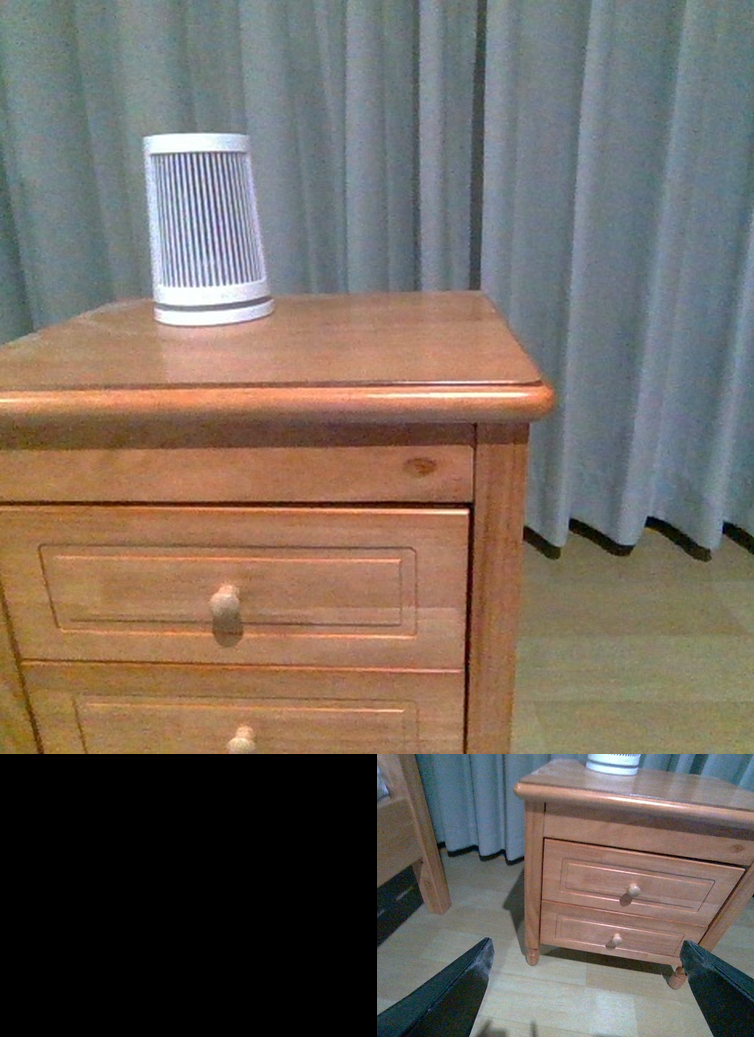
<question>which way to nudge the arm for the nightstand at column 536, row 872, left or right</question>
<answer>Left.</answer>
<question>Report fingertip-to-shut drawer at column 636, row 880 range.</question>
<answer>38.3 cm.</answer>
